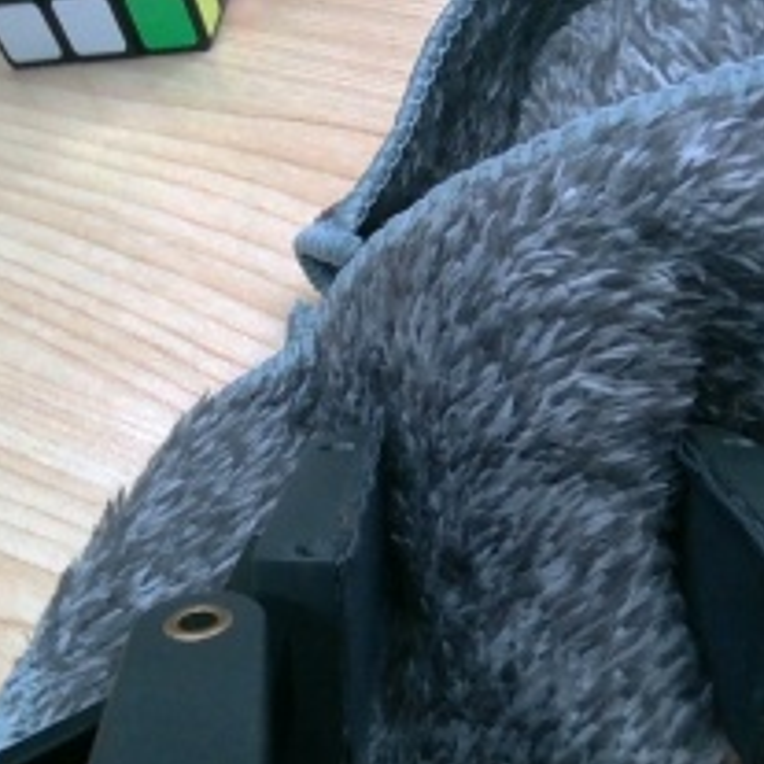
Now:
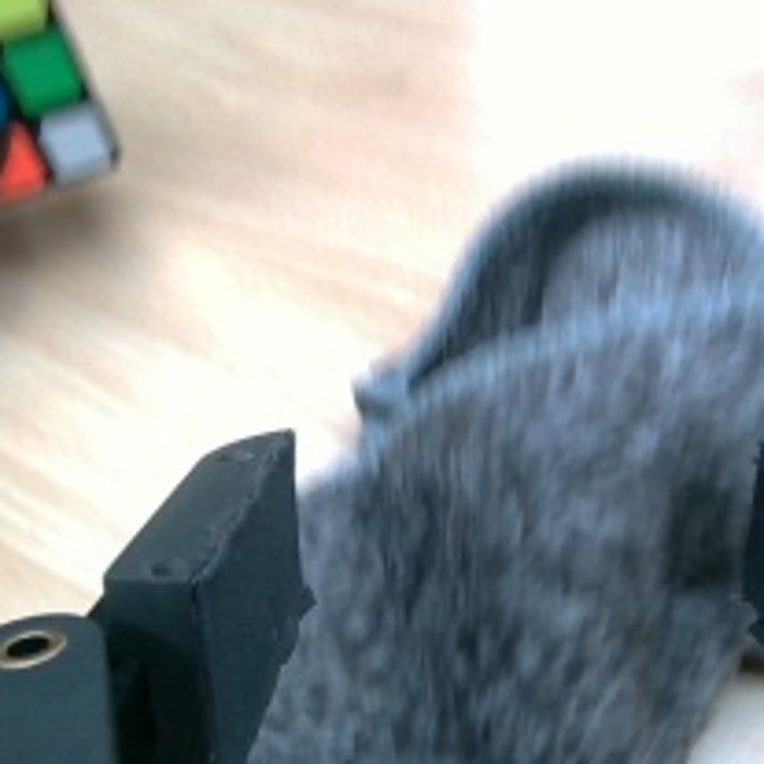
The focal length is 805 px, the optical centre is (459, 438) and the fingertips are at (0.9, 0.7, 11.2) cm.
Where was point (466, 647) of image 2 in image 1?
[458, 576]
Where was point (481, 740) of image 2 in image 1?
[503, 694]
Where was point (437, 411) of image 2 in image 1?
[378, 266]
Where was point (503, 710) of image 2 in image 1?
[529, 652]
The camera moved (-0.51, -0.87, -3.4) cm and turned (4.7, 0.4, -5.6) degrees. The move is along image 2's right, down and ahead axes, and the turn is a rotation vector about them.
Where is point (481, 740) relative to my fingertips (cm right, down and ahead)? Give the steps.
In image 1: (503, 694)
Lens distortion: small
Without the rotation = (503, 694) rotated by (-4.7, -0.4, 5.6) degrees = (469, 772)
Parallax in y = 772 - 740 = 32 px
Pixels from centre = 772 - 438 = 334 px
Depth = (focal length · move down - pixels from centre · move ahead) / parallax = (805 · (-0.87) - 334 · (-3.4)) / 32 = (-700.35 - (-1135.6)) / 32 = 435.25 / 32 = 13.6 cm
Right of the camera = (x - centre x) · depth / focal length = (481 - 459) · 13.6 / 805 = 0.4 cm
Down from the camera = (y - centre y) · depth / focal length = (740 - 438) · 13.6 / 805 = 5.1 cm
Offset = (right, down, depth) - fingertips = (0.4, 5.1, 13.6) - (0.9, 0.7, 11.2) = (-0.5, 4.4, 2.4) cm
Is that point where the fingertips would close? no
